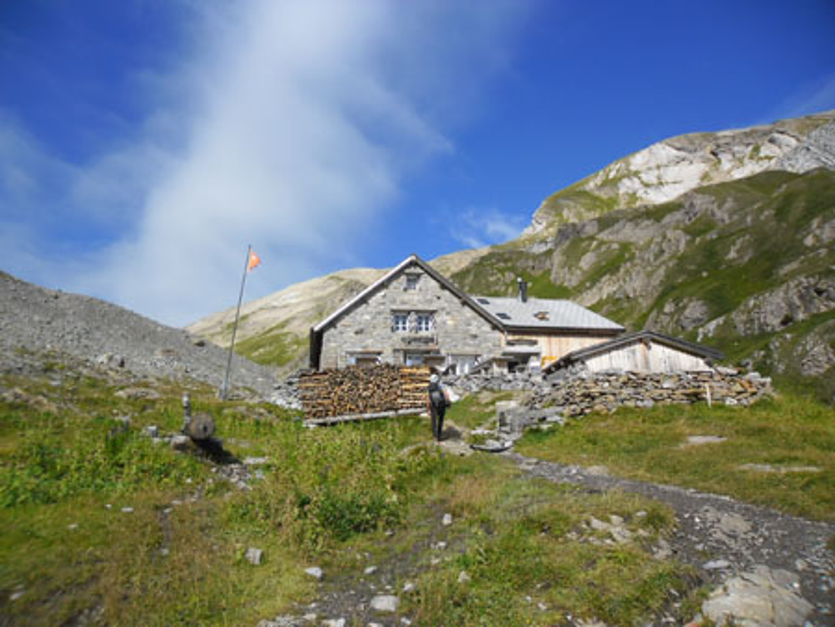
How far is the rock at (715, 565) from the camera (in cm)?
545.0
